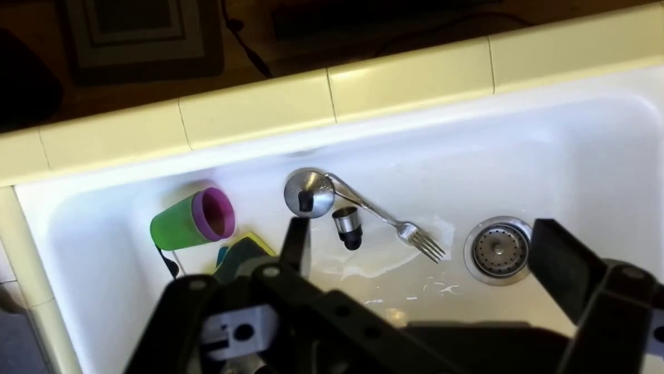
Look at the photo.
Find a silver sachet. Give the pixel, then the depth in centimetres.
silver sachet not found

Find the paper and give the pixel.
no paper in this image

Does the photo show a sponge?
yes

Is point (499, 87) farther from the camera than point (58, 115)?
no

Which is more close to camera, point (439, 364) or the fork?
point (439, 364)

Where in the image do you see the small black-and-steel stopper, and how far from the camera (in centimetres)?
(347, 228), 59.2 centimeters

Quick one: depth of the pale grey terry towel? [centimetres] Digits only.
not in frame

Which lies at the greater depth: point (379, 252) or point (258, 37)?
point (258, 37)

